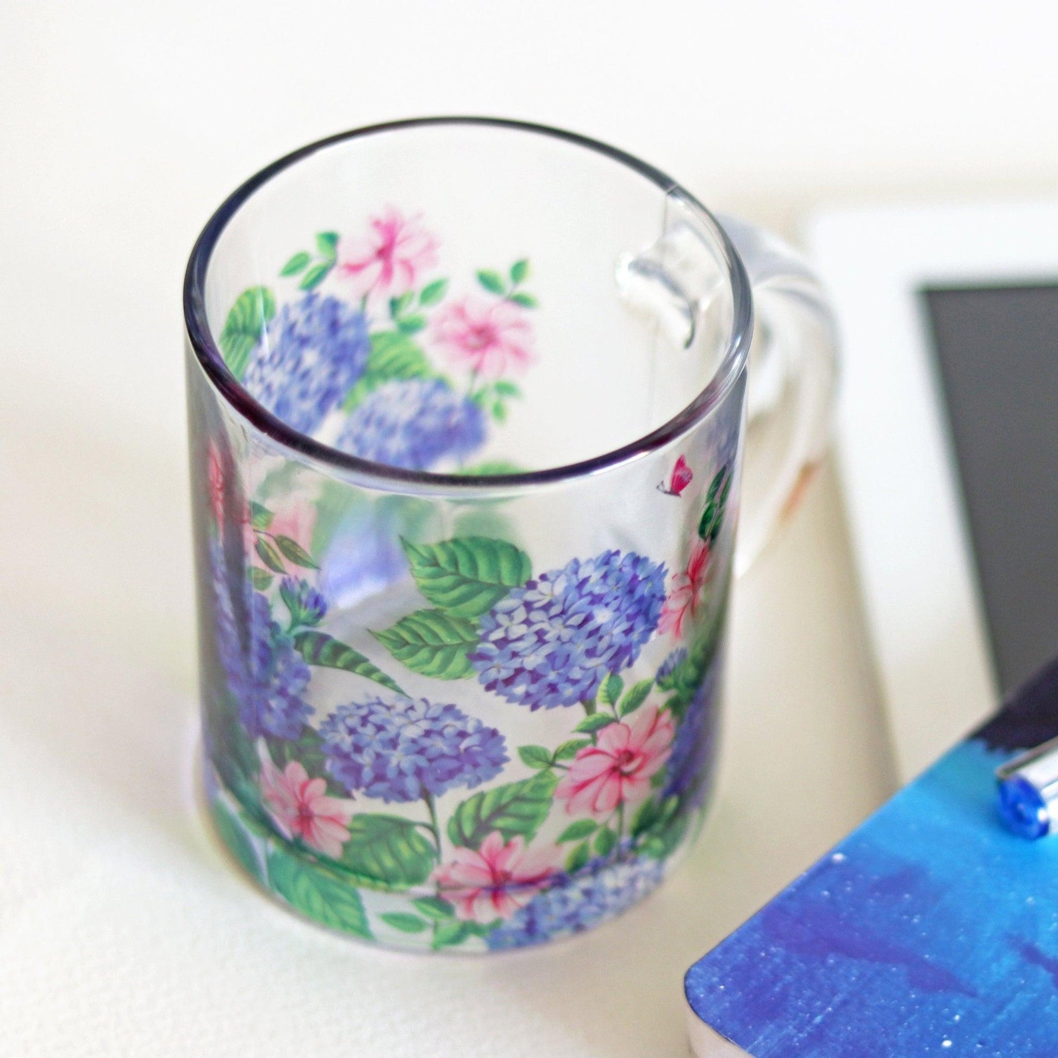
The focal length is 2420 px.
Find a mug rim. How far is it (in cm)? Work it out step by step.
Location: (450, 479)
Endpoints: (187, 327), (746, 344)
Span in pixels = sqrt((746 - 187)^2 + (344 - 327)^2) = 559 px
Real span ≈ 7.5 cm
Distance = focal length * real span / span in pixels = 2420 * 7.5 / 559 = 32.5 cm
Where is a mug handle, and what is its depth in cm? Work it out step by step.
Location: (781, 384)
Endpoints: (740, 574), (784, 244)
Span in pixels = sqrt((784 - 740)^2 + (574 - 244)^2) = 333 px
Real span ≈ 5.6 cm
Distance = focal length * real span / span in pixels = 2420 * 5.6 / 333 = 40.7 cm
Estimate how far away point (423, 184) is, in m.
0.380
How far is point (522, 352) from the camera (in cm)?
40.4
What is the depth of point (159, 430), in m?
0.442
